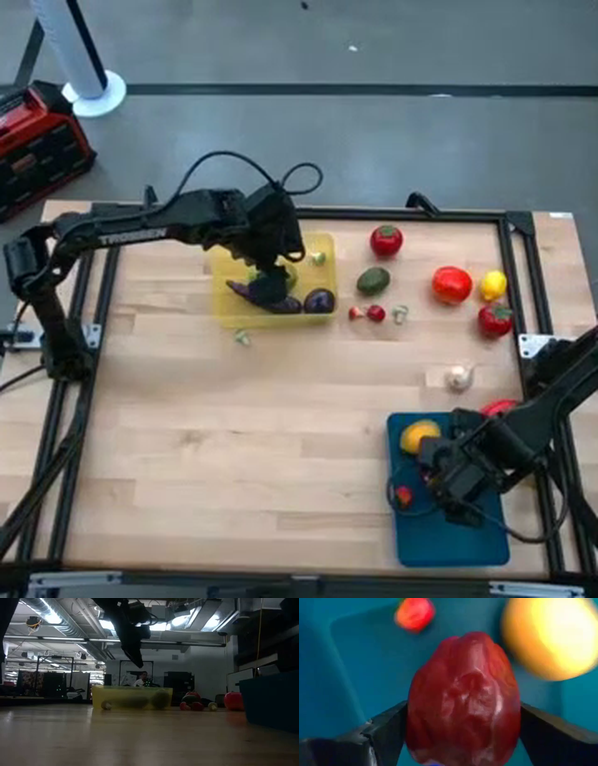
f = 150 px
Operator check: the round orange fruit at pixel (551, 637) left or right of TCP?
Answer:
That's right.
Tell me whether the hand should shift up or down, as the wrist camera sees it, to point at the round orange fruit at pixel (551, 637).
Answer:
Up, in the image.
